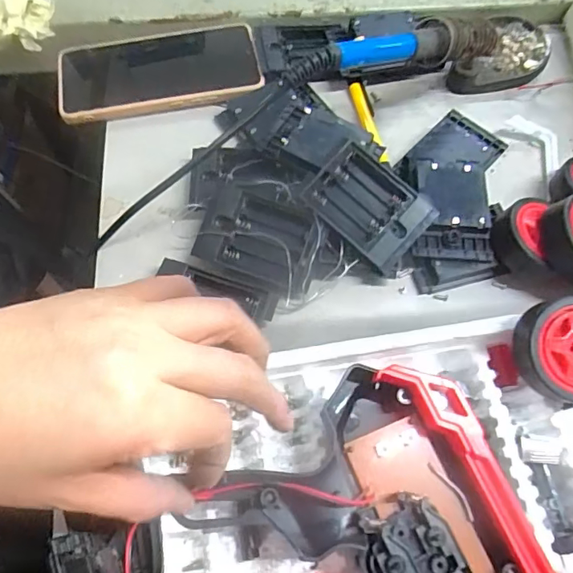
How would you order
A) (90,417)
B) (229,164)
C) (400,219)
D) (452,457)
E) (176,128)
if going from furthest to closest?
(176,128) → (229,164) → (400,219) → (452,457) → (90,417)

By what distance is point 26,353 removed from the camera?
0.16 meters

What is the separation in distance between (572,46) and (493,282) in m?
0.25

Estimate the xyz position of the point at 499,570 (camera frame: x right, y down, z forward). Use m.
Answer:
(0.096, 0.127, 0.224)

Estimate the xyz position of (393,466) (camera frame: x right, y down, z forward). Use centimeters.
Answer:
(5.2, 8.7, 24.1)

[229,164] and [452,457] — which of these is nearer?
[452,457]

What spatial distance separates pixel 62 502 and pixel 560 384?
0.24 metres

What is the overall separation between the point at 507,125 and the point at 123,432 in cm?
37.6

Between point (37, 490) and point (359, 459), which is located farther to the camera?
point (359, 459)

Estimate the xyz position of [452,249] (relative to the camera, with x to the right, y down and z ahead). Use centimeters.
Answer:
(11.2, -2.5, 33.7)

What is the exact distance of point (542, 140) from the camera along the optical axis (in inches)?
15.54

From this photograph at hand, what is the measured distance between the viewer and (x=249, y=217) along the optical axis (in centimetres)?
34.6

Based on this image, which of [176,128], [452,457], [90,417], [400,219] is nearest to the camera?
[90,417]

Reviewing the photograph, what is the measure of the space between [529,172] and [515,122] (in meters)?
0.04

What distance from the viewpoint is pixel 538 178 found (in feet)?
1.26

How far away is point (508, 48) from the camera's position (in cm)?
42.5

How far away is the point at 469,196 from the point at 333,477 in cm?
21.6

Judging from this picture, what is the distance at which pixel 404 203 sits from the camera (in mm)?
334

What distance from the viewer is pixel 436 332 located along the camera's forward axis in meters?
0.29

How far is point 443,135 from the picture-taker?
38.7cm

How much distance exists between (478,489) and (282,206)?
0.21 m

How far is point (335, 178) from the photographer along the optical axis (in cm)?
34.2

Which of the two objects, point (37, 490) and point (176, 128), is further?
point (176, 128)
